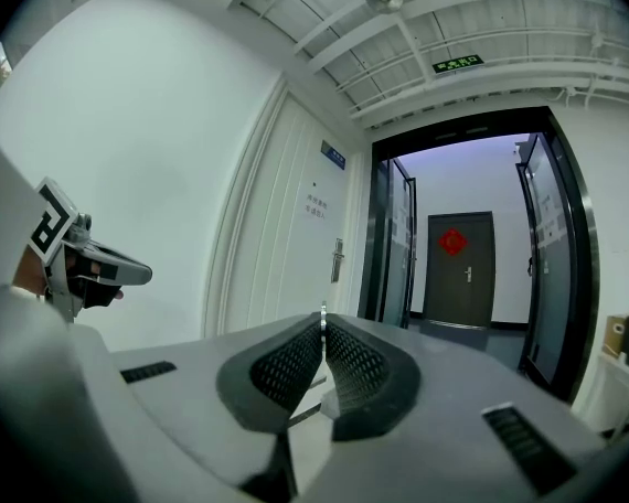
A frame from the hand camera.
**Question:** Identify the one closer to the camera: pixel [211, 257] or pixel [467, 137].
A. pixel [211, 257]
B. pixel [467, 137]
**Answer:** A

**Question:** Which lies at the greater depth: pixel [249, 114] or pixel [376, 114]?
A. pixel [376, 114]
B. pixel [249, 114]
**Answer:** A

**Question:** Where along the depth axis is pixel [322, 134], counting from the camera?
A. 81.0 centimeters
B. 57.4 centimeters
C. 114.2 centimeters
**Answer:** C

